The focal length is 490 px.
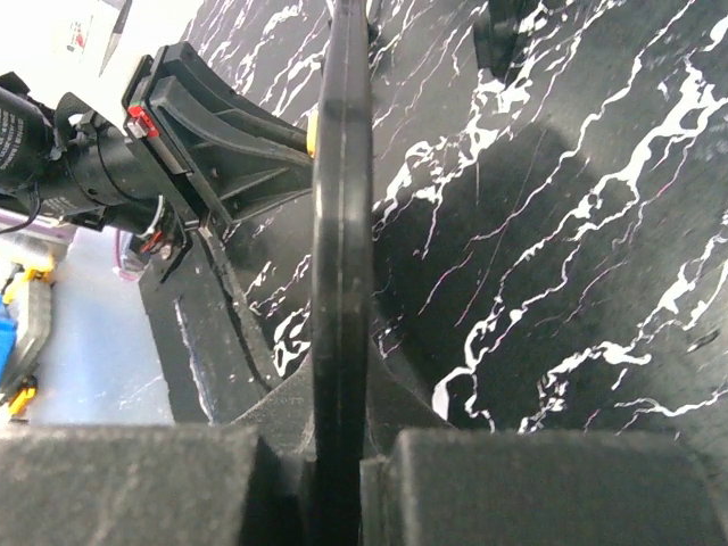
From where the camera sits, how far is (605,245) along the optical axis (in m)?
0.263

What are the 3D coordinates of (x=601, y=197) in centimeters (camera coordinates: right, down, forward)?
(12.9, -4.1, 27.1)

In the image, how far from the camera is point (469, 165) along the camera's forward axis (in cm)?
33.4

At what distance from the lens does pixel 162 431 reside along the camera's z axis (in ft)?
0.114

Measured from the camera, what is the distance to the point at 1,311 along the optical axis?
33.08 inches

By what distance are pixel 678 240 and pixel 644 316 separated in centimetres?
4.0

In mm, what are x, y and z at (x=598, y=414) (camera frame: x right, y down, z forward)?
(116, 70, 245)

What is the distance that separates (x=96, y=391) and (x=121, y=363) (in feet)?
0.234

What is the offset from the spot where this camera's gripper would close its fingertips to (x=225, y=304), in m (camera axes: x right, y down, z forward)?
(-0.126, 0.012, 0.340)

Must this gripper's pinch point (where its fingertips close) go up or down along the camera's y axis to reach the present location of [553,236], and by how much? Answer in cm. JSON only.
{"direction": "up", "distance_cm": 4.0}

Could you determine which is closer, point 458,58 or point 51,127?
point 51,127

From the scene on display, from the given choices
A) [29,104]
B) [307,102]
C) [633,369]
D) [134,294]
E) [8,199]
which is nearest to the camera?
[633,369]

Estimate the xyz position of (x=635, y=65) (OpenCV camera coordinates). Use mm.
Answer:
(150, -115, 277)

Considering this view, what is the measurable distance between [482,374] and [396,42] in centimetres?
28.6

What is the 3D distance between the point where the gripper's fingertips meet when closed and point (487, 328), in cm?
17.1

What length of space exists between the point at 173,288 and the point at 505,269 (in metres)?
0.408

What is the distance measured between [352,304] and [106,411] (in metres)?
0.654

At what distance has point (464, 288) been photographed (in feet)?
1.027

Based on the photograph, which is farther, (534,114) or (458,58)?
(458,58)

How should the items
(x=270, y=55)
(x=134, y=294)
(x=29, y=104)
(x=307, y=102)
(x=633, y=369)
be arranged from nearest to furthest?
(x=633, y=369) < (x=29, y=104) < (x=307, y=102) < (x=270, y=55) < (x=134, y=294)

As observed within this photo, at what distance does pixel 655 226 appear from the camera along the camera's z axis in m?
0.249

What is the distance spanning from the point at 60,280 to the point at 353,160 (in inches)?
37.65

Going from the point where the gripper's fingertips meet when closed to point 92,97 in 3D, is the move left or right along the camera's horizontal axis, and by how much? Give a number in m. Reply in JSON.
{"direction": "left", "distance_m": 0.130}

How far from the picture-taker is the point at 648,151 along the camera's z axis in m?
0.260

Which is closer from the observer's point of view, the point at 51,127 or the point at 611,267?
the point at 611,267

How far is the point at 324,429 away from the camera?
71mm

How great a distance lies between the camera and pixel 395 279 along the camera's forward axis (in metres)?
0.352
